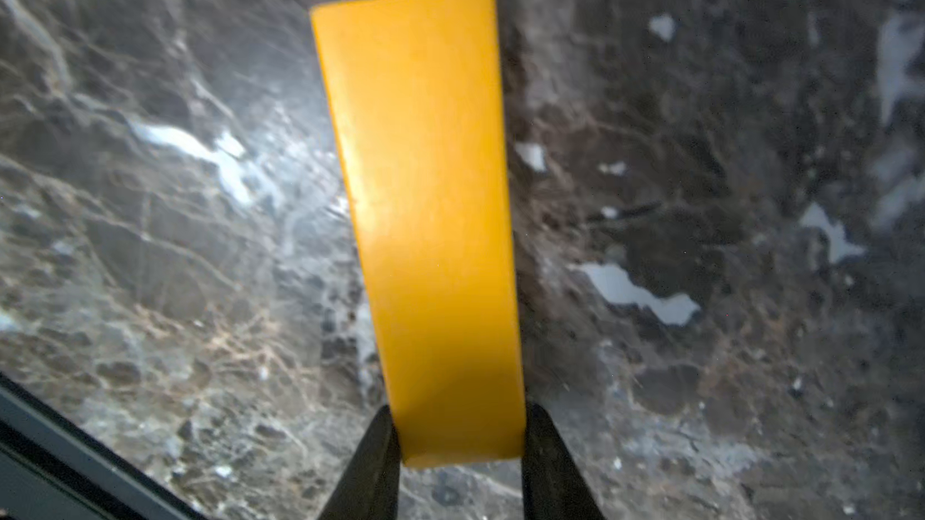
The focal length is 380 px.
from the fingertips, is the orange-yellow bar at (427,214) under 10 centimeters away
Answer: Yes.
